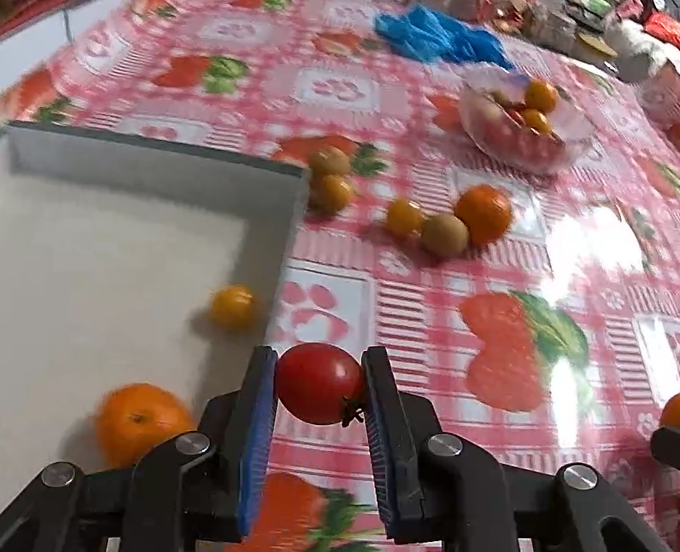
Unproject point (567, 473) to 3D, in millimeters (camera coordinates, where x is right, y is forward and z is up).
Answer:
(43, 71, -38)

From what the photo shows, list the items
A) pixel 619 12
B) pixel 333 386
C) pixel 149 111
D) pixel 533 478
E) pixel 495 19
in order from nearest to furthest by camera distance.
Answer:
pixel 533 478 < pixel 333 386 < pixel 149 111 < pixel 495 19 < pixel 619 12

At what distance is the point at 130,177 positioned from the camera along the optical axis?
248 millimetres

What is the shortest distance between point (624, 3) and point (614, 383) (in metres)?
3.070

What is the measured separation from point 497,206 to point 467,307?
0.217 feet

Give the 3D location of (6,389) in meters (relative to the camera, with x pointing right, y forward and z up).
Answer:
(-0.153, 0.158, -0.056)

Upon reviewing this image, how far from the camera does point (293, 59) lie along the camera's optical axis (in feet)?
1.357

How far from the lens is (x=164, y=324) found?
0.661 ft

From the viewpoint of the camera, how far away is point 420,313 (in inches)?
9.29

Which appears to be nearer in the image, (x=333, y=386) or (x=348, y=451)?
(x=333, y=386)

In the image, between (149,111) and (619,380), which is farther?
(149,111)

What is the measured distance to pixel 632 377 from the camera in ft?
0.745

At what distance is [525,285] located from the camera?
0.860 ft

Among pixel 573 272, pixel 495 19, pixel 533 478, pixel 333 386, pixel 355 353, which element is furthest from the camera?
pixel 495 19

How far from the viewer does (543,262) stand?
27.9 cm

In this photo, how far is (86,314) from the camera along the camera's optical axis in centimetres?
19.4

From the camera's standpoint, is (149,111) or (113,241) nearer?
(113,241)

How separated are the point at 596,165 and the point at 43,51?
1.766 metres

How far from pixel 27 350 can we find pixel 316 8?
56.0 cm

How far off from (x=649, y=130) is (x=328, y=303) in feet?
1.845

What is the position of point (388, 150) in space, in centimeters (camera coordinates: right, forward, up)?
(3.7, 32.9, 9.5)

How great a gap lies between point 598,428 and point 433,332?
111mm

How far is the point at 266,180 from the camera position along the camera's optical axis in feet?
0.808
